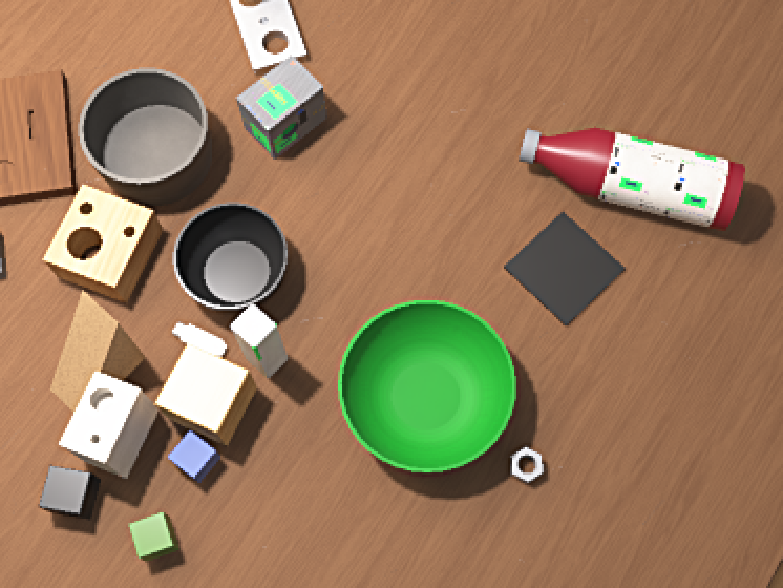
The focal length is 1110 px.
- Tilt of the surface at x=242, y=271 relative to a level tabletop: 0°
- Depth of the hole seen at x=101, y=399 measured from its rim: 17 millimeters
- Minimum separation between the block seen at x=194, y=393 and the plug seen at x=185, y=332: 8 millimeters
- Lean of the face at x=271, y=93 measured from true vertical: 90°
